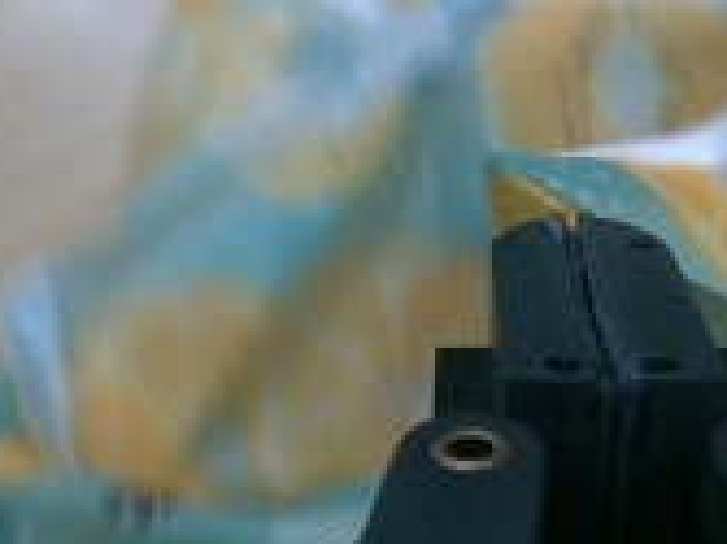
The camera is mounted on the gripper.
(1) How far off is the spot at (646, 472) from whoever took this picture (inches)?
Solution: ~3 in
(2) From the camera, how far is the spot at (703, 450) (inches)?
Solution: ~3 in
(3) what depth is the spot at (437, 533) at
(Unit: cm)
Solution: ~6 cm
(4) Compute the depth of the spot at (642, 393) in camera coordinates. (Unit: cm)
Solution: ~8 cm
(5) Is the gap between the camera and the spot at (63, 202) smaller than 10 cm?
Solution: No
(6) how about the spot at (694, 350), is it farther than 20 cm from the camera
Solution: No
